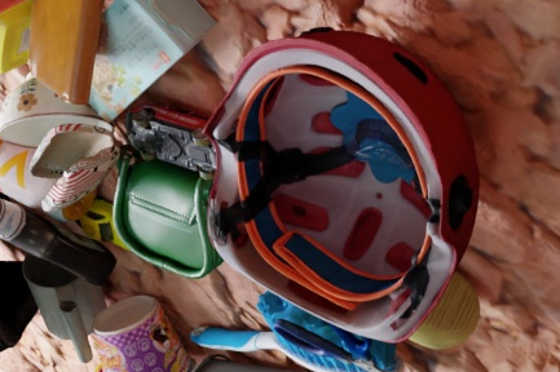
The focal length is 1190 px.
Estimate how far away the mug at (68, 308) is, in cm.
139.1
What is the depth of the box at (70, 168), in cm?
116.4
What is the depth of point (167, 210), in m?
1.122
